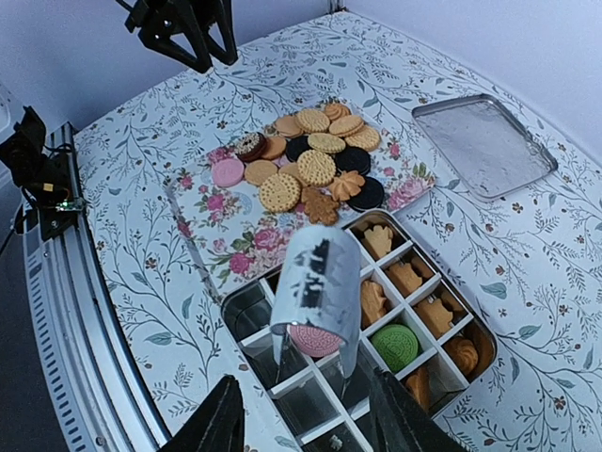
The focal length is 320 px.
### How far in front of the end effector tip, along its axis, is the smooth pink cookie at <314, 340>?
11.4cm more.

### How far must I translate sideways so my jaws align with the smooth pink cookie at <314, 340>?
Something like 0.9cm right.

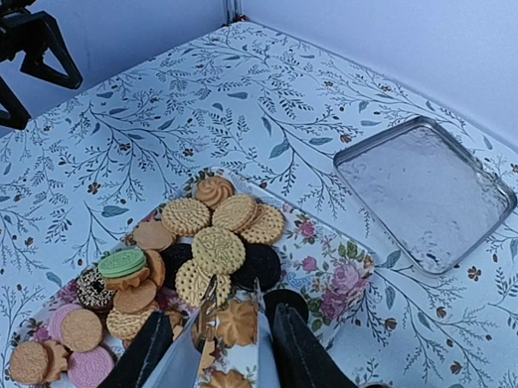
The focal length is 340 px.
### How far in front of the end effector tip, along its axis, is the flower-shaped orange cookie at <240, 322>?
10.1cm more.

### How far must I translate sideways so my jaws align with the flower-shaped orange cookie at <240, 322>?
Something like 1.6cm right.

